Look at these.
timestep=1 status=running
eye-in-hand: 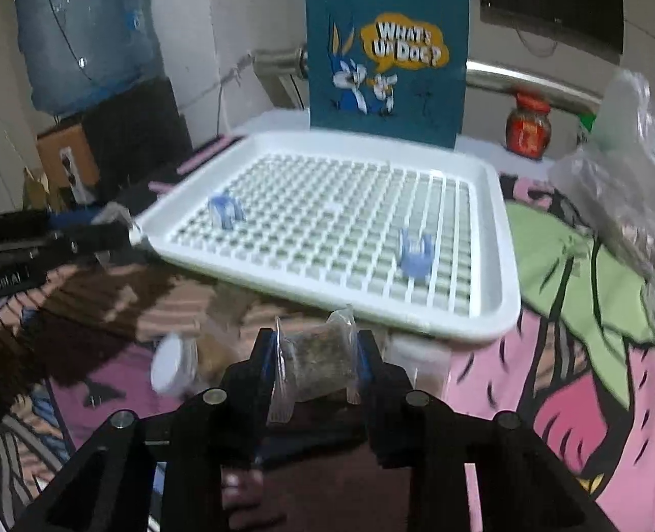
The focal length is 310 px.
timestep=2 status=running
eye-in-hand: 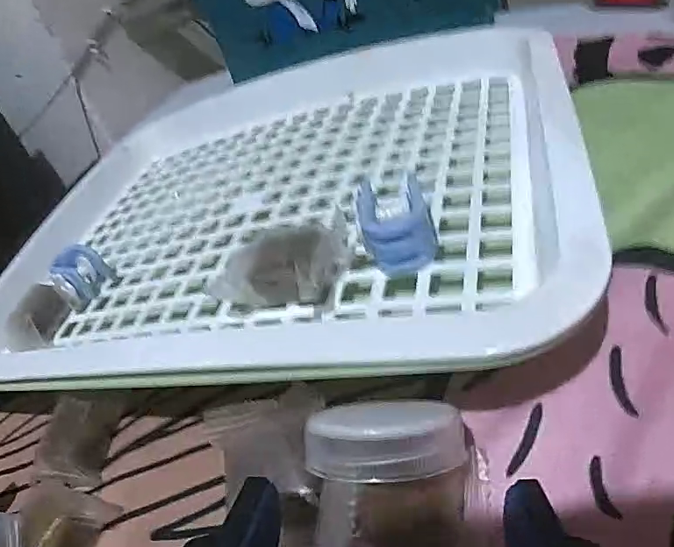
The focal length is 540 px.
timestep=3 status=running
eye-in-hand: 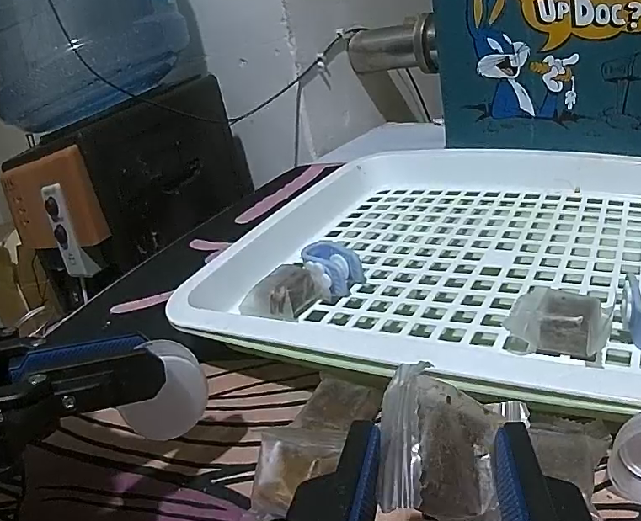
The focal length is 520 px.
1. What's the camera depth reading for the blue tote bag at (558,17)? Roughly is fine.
around 43 cm
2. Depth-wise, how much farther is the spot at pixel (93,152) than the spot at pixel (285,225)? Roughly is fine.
around 12 cm
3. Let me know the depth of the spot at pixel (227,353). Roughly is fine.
around 29 cm
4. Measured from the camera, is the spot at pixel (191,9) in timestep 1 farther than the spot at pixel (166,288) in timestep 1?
yes
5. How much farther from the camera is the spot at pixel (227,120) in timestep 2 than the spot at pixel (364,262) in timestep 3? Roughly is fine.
5 cm
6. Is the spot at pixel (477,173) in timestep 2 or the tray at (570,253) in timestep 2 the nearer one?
the tray at (570,253) in timestep 2
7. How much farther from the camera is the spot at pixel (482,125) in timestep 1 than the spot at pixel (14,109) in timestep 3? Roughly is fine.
83 cm
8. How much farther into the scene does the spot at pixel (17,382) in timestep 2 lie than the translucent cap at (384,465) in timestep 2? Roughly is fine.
around 7 cm
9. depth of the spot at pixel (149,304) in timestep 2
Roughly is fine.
around 23 cm
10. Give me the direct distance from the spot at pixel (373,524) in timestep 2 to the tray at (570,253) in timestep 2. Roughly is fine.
around 8 cm
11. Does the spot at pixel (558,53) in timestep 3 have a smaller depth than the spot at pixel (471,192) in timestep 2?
no
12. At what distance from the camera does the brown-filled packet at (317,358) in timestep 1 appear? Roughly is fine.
around 11 cm
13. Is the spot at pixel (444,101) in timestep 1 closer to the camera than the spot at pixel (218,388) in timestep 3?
no
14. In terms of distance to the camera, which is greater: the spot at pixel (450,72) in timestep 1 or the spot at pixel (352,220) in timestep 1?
the spot at pixel (450,72) in timestep 1
